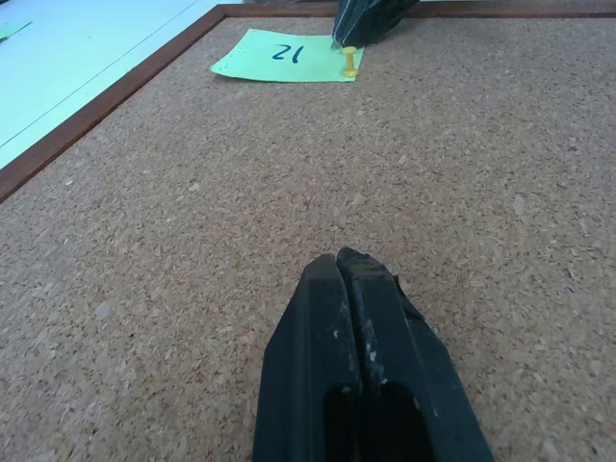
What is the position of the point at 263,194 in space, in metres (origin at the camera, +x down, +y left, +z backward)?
(-0.014, 0.016, -0.133)

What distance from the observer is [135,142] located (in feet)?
0.550

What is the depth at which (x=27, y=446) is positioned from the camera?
0.289 ft

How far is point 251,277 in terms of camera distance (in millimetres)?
111

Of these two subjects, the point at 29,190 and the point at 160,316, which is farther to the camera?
the point at 29,190

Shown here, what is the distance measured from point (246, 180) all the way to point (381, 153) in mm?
51

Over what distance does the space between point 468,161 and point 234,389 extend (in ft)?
0.343

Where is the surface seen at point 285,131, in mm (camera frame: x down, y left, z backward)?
(-43, 9, -157)

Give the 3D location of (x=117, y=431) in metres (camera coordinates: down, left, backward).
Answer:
(0.046, 0.044, -0.087)

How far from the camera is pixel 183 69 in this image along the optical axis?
0.211 m

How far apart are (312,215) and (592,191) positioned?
8.7 cm

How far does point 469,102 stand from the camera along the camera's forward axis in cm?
15.3

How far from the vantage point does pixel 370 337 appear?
65mm

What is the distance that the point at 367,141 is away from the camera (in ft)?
0.476

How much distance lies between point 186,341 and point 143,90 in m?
0.156

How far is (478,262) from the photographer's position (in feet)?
0.341

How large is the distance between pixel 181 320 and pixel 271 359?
0.045 meters

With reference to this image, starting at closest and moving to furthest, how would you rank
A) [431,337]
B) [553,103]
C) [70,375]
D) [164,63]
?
[431,337], [70,375], [553,103], [164,63]

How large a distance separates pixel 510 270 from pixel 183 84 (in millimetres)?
180

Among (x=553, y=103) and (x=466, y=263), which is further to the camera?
(x=553, y=103)

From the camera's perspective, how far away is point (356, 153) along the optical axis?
0.141 meters

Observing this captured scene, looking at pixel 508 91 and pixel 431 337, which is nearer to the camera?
pixel 431 337

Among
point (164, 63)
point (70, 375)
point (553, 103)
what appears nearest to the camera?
point (70, 375)
